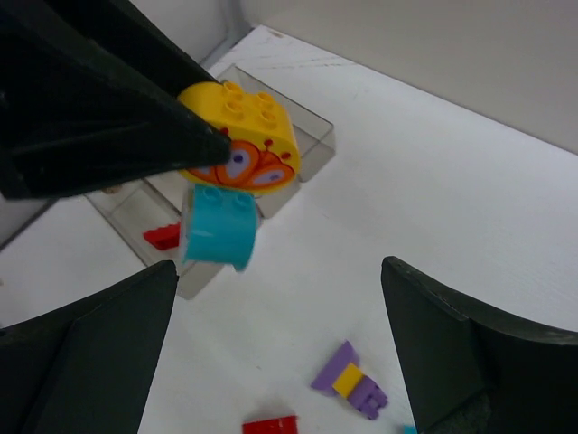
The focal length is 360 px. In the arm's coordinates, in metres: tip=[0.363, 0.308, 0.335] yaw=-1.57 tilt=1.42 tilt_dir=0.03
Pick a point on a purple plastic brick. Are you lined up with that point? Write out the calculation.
Purple plastic brick: pixel (346, 356)
Spot straight below the gripper: (329, 369)
Error right in the image ≈ 0.019 m
Error up in the image ≈ 0.012 m
Image right, in the arm's axes = (cos(yaw), sin(yaw)) = (cos(-1.57), sin(-1.57)) = (0.001, -1.000)
Image up, in the arm's axes = (-sin(yaw), cos(yaw)) = (1.000, 0.001)
Move = error right × image right + error up × image up = 0.019 × (0.001, -1.000) + 0.012 × (1.000, 0.001) = (0.012, -0.019) m
Goal = tip + move = (0.363, 0.308) + (0.012, -0.019) = (0.375, 0.289) m
Length of the move = √(0.012² + (-0.019)²) = 0.022 m
Lined up (within 0.02 m)? 0.022 ≥ 0.02, so no
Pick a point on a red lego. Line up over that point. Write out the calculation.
Red lego: pixel (163, 239)
Spot straight below the gripper: (329, 369)
Error right in the image ≈ -0.221 m
Error up in the image ≈ 0.176 m
Image right, in the arm's axes = (cos(yaw), sin(yaw)) = (cos(-1.57), sin(-1.57)) = (0.001, -1.000)
Image up, in the arm's axes = (-sin(yaw), cos(yaw)) = (1.000, 0.001)
Move = error right × image right + error up × image up = -0.221 × (0.001, -1.000) + 0.176 × (1.000, 0.001) = (0.176, 0.221) m
Goal = tip + move = (0.363, 0.308) + (0.176, 0.221) = (0.539, 0.529) m
Length of the move = √(0.176² + 0.221²) = 0.283 m
Already lined up (within 0.02 m)? 0.283 ≥ 0.02, so no
